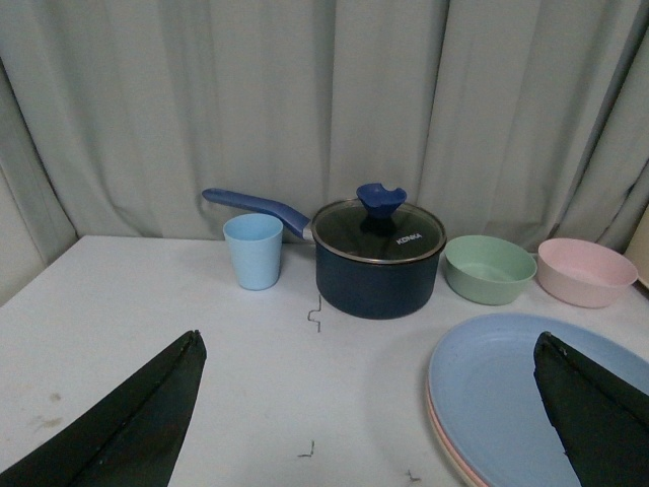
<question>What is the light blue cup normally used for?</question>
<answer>Holding drinks</answer>
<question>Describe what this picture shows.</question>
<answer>Kitchenware, including cups or bowls, plates and a lidded pan, sits on a white table in front of a pale curtain, with two dark gripper fingers in the foreground.</answer>
<question>Is it the green bowl at pixel (490, 269) or the blue cup at pixel (253, 250) that's closer to the camera? Answer in a sentence.</question>
<answer>Of the green bowl at pixel (490, 269) and the blue cup at pixel (253, 250), the lower depth value goes to the blue cup.</answer>
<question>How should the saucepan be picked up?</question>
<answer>Grip it firmly by its long handle and keep it level so the lid doesn't slide off.</answer>
